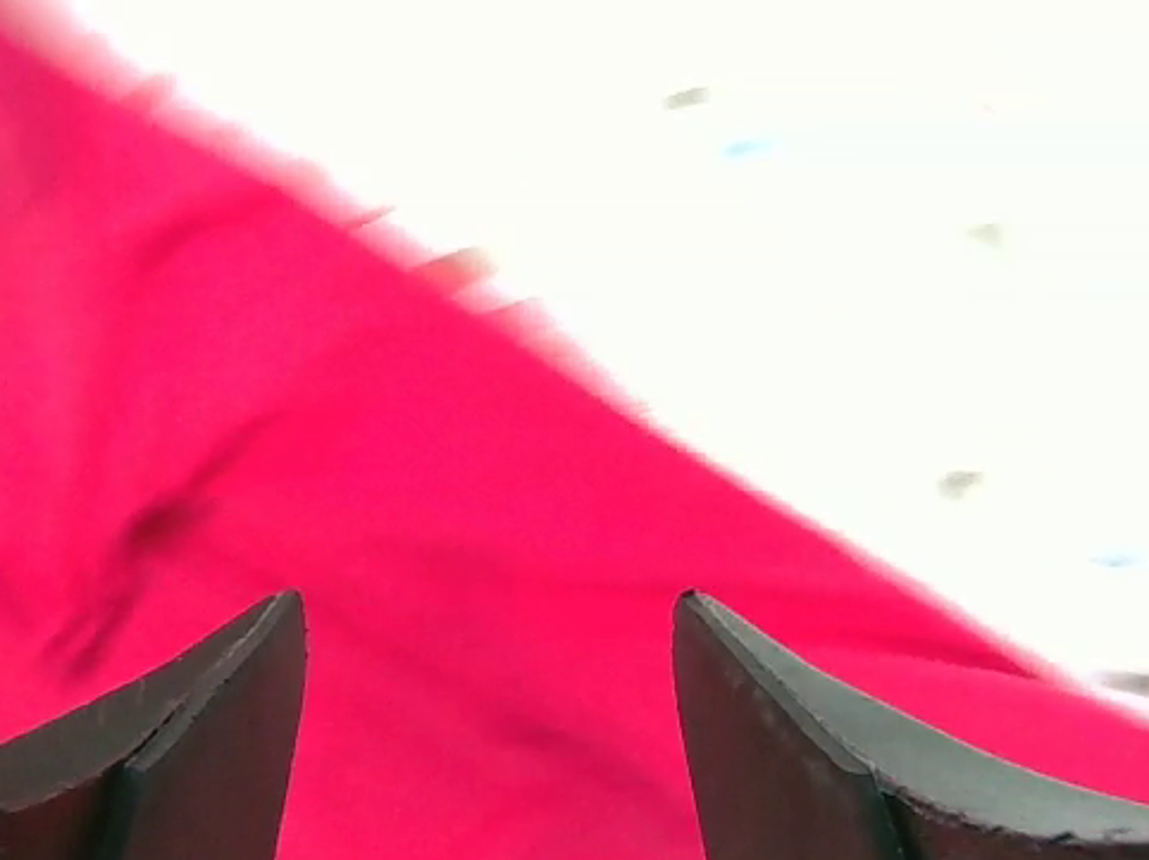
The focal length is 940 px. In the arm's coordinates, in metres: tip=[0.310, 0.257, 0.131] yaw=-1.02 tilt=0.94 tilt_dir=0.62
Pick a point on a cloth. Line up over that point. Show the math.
Cloth: at (65, 394)
Going straight down, the gripper lands at: (531, 595)
Gap right in the picture ≈ -0.131 m
Gap up in the picture ≈ 0.057 m
Picture right, in the arm's axes = (cos(yaw), sin(yaw)) = (cos(-1.02), sin(-1.02)) = (0.523, -0.852)
Picture up, in the arm's axes = (-sin(yaw), cos(yaw)) = (0.852, 0.523)
Move = gap right * picture right + gap up * picture up = -0.131 * (0.523, -0.852) + 0.057 * (0.852, 0.523) = (-0.020, 0.141) m
Goal = tip + move = (0.310, 0.257) + (-0.020, 0.141) = (0.290, 0.398) m
Length of the move = sqrt((-0.020)^2 + 0.141^2) = 0.142 m
Lined up before the move (within 0.02 m)? 0.142 >= 0.02, so no
